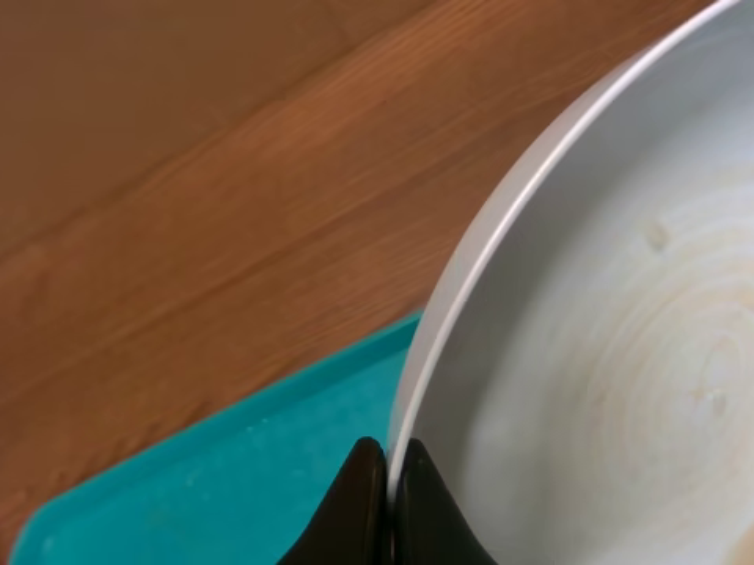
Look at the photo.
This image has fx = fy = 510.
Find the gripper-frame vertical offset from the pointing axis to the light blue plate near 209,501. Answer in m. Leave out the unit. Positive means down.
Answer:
0.225
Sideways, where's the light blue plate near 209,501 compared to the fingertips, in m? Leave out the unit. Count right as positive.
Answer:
-0.127
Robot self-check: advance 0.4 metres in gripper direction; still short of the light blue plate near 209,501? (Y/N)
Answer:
N.
